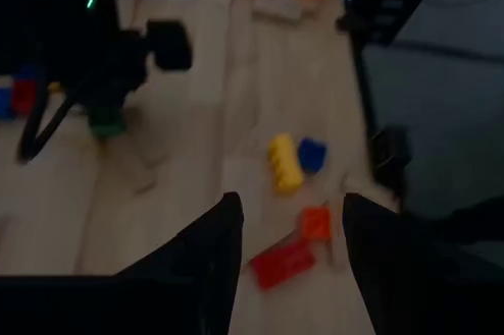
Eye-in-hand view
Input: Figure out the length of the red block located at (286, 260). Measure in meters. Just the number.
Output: 0.061
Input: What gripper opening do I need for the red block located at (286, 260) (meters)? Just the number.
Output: 0.033
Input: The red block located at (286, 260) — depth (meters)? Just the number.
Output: 0.345
